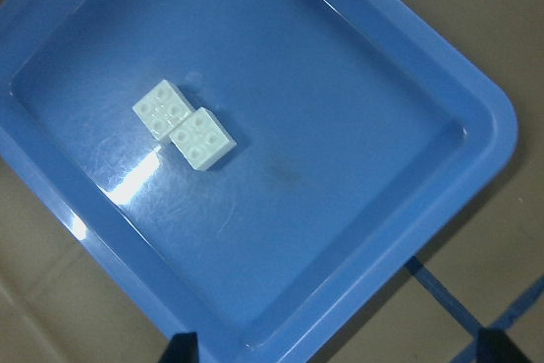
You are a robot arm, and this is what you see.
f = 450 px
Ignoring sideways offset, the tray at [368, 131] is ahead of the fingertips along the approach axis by 0.166 meters.
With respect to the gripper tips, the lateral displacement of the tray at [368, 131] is 0.035 meters to the right.
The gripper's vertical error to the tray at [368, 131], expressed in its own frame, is 0.075 meters up.
